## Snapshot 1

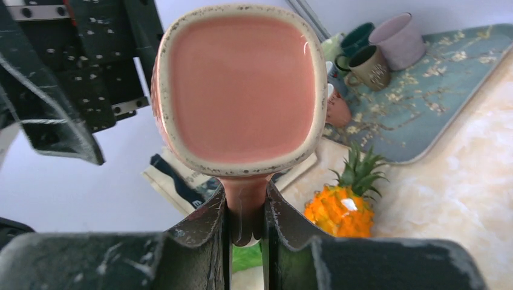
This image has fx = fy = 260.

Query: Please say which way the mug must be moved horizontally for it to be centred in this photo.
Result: left
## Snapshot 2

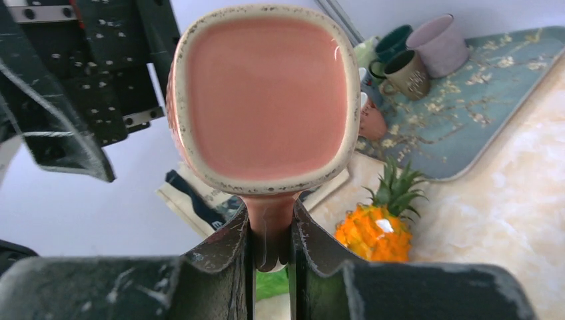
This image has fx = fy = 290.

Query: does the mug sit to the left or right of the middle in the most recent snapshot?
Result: right
